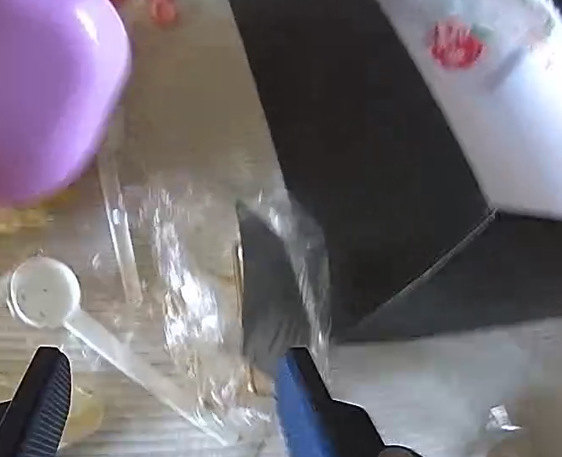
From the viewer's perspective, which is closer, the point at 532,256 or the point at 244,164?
the point at 532,256

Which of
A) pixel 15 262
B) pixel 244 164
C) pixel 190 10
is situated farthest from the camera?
pixel 190 10

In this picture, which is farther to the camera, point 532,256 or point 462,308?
point 462,308

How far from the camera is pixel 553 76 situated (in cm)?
42.6

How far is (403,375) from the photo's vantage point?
271 millimetres

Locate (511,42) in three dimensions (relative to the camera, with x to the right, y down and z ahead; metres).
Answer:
(0.218, -0.165, 0.430)

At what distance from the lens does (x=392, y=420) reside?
253 millimetres

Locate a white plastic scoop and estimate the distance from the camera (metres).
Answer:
(52, 294), 0.190 metres

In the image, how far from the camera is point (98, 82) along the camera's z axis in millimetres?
219

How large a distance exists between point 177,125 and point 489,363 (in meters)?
0.238

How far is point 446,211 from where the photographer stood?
0.628ft

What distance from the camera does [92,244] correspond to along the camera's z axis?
0.756ft

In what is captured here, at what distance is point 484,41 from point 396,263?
0.298 meters

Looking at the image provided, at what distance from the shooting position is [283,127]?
1.003ft

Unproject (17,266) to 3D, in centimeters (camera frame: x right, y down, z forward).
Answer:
(-11.2, 1.6, 20.4)

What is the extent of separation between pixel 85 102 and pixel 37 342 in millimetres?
107

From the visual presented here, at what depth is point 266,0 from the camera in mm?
325

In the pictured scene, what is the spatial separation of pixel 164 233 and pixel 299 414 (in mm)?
168
